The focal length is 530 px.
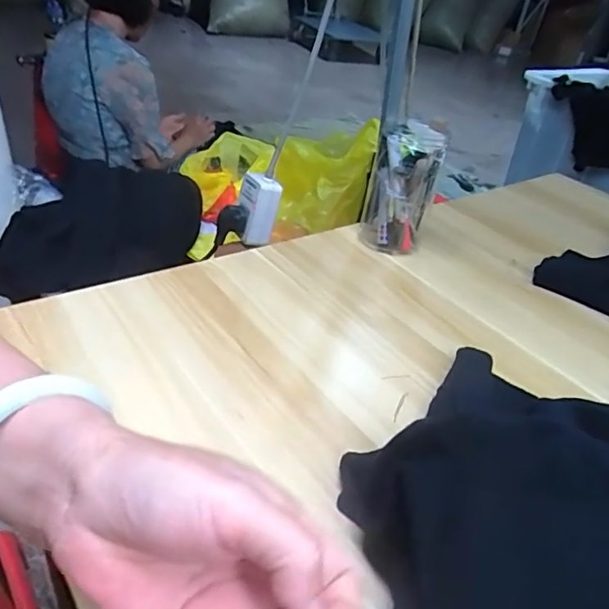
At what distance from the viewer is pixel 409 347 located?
1.733ft

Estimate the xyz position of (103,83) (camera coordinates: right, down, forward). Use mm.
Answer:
(-530, -581, 1391)

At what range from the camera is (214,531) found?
0.552 feet

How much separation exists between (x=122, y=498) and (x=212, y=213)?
780 millimetres

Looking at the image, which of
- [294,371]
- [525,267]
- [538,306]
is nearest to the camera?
[294,371]

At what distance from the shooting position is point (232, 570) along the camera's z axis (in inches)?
7.65

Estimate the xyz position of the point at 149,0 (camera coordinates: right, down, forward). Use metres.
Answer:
(-0.436, -0.855, 1.485)

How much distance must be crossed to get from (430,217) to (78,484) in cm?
67.7

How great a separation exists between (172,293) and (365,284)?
0.713 feet

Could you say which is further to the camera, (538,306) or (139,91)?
(139,91)

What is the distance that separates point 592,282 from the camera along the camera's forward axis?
0.659 meters

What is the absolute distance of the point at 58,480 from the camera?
7.48 inches

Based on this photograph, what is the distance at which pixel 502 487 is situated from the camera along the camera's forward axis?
272mm

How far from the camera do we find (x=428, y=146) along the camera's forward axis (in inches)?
24.13

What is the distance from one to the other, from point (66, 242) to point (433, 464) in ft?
2.397

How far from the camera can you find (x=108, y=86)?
1.431 metres

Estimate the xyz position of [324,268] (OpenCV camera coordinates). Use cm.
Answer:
(2.4, -4.2, 63.0)

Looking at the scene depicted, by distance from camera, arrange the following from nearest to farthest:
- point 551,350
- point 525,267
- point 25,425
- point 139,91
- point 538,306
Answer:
1. point 25,425
2. point 551,350
3. point 538,306
4. point 525,267
5. point 139,91

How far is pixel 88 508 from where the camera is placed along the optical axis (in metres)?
0.180

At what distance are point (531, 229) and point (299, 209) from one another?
36.4 cm

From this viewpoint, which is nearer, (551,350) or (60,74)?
(551,350)

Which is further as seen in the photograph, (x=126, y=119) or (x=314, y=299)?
(x=126, y=119)

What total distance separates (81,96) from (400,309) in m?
1.230
